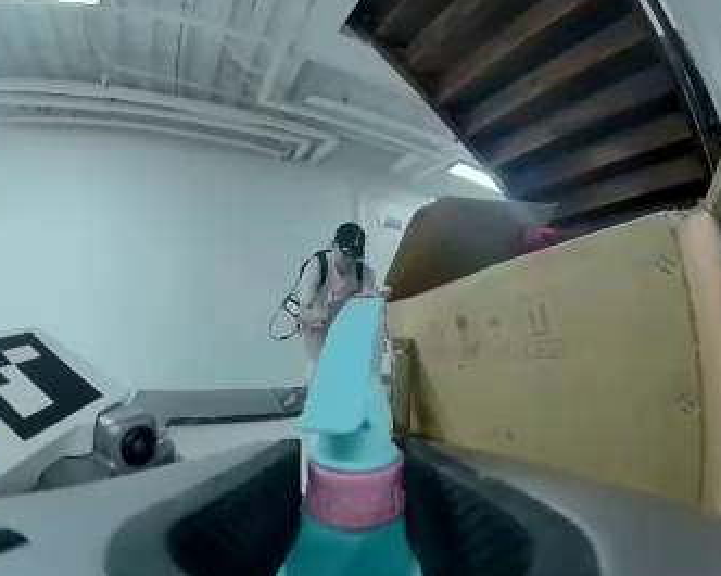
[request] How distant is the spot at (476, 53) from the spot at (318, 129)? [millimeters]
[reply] 1340 mm
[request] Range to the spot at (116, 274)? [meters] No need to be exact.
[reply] 2.02 m
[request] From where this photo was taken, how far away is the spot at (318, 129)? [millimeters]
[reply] 2443 mm
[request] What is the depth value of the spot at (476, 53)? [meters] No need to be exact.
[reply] 1.53 m
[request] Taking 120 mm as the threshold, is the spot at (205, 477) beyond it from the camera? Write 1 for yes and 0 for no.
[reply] 0
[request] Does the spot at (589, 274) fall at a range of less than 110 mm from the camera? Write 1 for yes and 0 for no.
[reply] 0
